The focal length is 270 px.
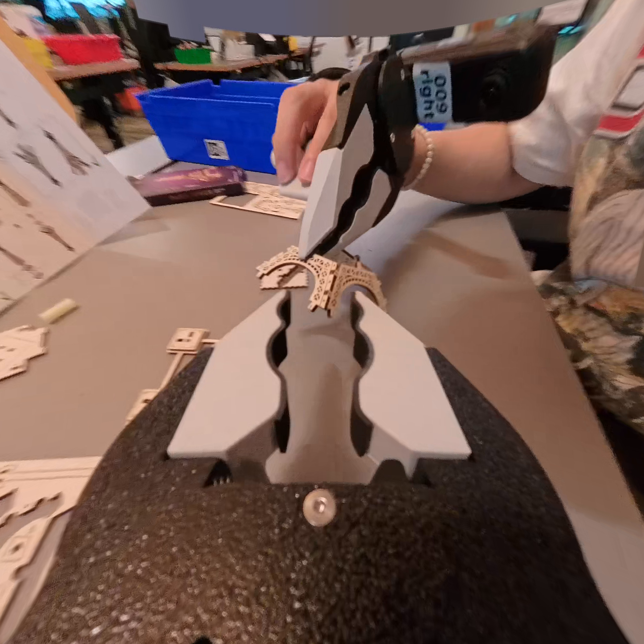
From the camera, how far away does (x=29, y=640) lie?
0.125 feet

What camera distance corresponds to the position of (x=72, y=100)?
145.2cm

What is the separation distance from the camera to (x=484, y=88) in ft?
0.56

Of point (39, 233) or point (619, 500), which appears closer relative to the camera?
point (619, 500)

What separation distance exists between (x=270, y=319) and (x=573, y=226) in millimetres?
312

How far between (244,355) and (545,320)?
26.6 centimetres

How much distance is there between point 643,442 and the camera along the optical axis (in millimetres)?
171

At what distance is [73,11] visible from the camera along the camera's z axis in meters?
3.92

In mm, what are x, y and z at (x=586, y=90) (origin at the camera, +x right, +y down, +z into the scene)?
(242, -212, 248)

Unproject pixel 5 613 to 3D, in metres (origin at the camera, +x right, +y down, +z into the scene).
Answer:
(-0.142, 0.131, 0.122)

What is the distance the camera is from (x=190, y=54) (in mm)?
2572

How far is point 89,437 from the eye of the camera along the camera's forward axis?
17.5 centimetres

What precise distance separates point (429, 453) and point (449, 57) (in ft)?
0.77

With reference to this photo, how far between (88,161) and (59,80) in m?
1.96

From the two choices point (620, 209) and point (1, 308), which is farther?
point (1, 308)

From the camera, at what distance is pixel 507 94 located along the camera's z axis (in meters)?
0.17

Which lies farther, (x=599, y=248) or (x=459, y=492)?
(x=599, y=248)

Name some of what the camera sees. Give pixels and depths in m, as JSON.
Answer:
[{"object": "small pale cylinder", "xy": [57, 310], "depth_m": 0.245}, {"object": "blue bin", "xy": [209, 115], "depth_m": 0.446}, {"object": "purple box", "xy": [191, 184], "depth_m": 0.412}, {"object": "instruction sheet", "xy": [52, 174], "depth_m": 0.287}, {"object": "wooden model", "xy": [329, 278], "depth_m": 0.147}, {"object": "grey table", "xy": [174, 278], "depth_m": 0.285}]
